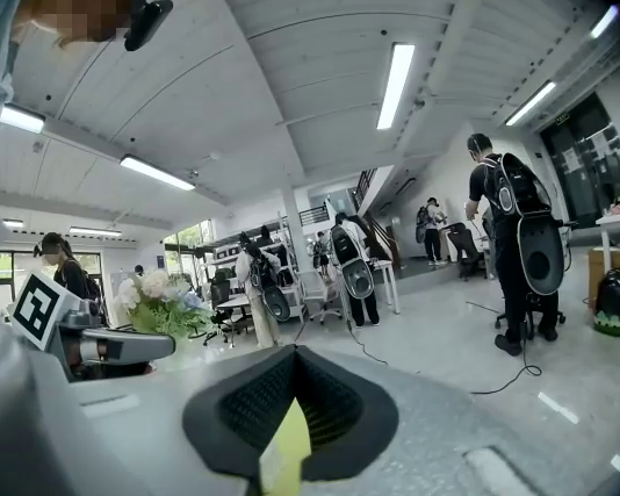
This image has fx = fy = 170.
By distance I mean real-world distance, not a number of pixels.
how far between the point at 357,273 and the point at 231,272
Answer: ~245 centimeters
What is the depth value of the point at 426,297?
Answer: ~250 centimeters
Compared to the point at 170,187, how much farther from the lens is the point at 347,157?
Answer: ~76 centimeters
